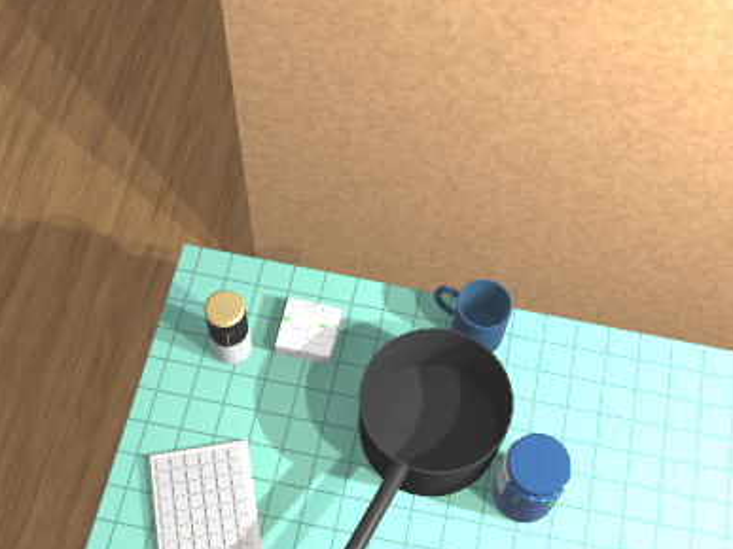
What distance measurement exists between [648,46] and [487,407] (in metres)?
0.55

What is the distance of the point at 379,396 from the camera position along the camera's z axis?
1491 millimetres

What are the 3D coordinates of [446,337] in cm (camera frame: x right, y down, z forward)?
(10.7, 8.5, 143.6)

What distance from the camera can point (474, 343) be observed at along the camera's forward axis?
1418 millimetres

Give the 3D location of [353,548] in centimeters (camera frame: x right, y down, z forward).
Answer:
(-1.5, 32.2, 126.0)

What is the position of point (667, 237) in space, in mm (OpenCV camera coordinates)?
(535, -65, 1891)

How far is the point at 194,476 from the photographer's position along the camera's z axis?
1419 mm

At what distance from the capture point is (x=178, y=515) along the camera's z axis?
1395mm

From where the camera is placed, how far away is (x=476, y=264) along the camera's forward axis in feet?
6.95

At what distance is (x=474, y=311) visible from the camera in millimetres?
1556

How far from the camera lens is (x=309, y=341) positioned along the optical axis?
58.97 inches

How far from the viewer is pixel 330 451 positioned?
4.780ft

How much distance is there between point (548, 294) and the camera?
216.6 cm
